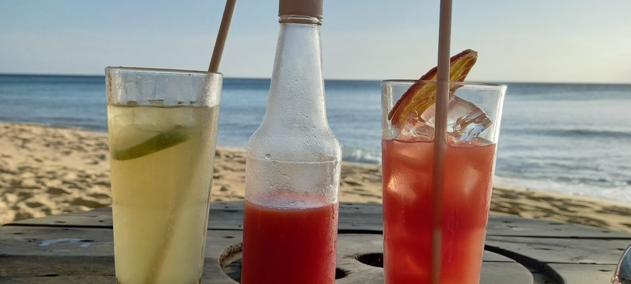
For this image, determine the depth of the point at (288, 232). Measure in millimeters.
Close to 534 mm.
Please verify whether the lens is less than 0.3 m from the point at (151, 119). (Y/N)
N
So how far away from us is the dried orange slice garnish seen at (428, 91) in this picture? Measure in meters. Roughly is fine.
About 0.56 m.
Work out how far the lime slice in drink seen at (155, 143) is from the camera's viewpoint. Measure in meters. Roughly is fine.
Its depth is about 0.55 m.
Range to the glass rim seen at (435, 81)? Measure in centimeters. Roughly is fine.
The camera is 55 cm from the glass rim seen at (435, 81).
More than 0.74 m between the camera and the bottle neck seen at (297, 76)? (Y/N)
N
